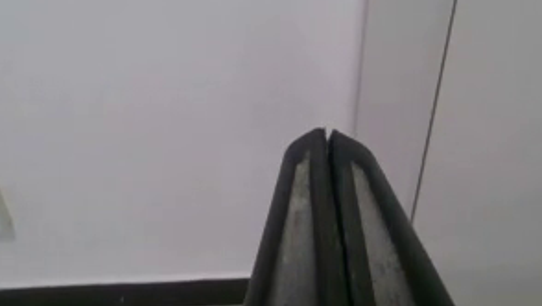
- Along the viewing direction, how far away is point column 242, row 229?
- 95.4 centimetres.
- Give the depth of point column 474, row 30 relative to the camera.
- 45.2 centimetres.
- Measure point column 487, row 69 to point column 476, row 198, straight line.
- 14.7 centimetres.
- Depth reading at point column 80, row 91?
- 77.8 centimetres.
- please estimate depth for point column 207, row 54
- 76.0 centimetres.
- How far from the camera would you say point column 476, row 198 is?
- 57.0 centimetres.
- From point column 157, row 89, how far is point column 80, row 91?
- 9.8 centimetres.
